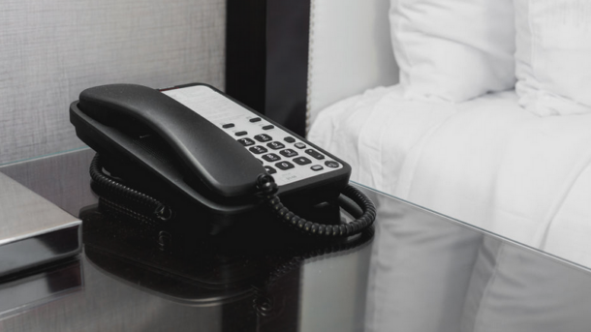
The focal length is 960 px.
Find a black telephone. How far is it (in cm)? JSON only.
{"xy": [206, 156], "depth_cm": 72.7}
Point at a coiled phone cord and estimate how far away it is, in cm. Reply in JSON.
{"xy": [263, 194], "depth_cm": 72.3}
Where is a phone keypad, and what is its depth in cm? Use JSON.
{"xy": [258, 135], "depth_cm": 82.4}
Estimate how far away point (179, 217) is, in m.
0.748
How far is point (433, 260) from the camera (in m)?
0.729
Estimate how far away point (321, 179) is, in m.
0.774
